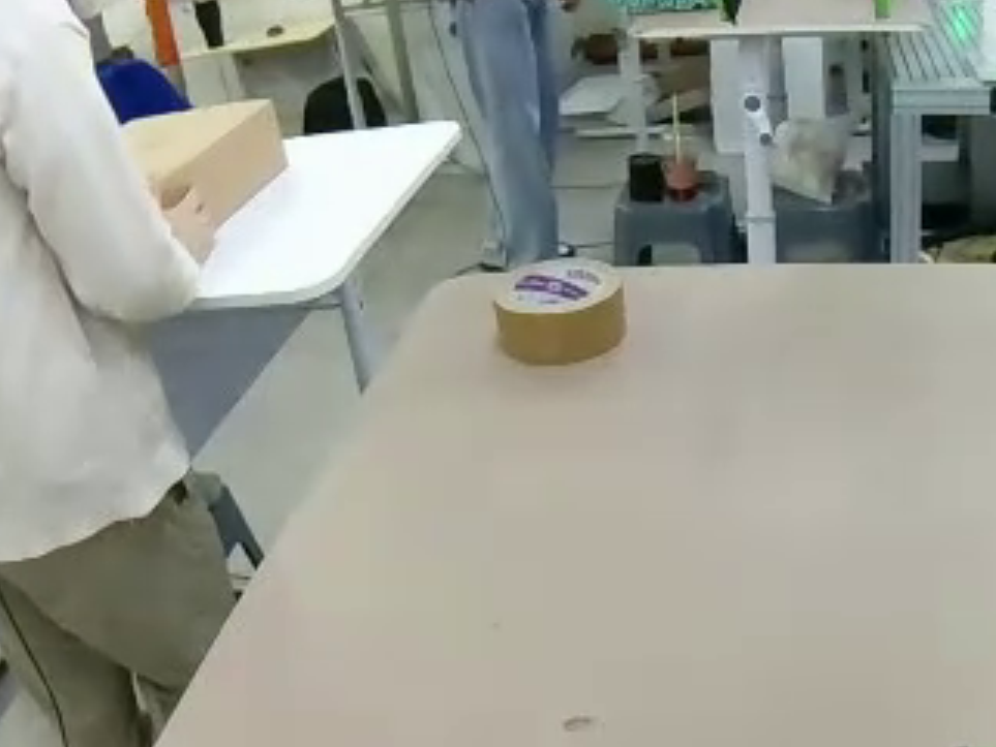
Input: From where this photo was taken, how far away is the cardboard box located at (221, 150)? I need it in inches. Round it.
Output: The camera is 54 inches from the cardboard box located at (221, 150).
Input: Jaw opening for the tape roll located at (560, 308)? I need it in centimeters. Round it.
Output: About 11 centimeters.
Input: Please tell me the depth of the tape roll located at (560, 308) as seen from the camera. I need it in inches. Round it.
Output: That's 36 inches.
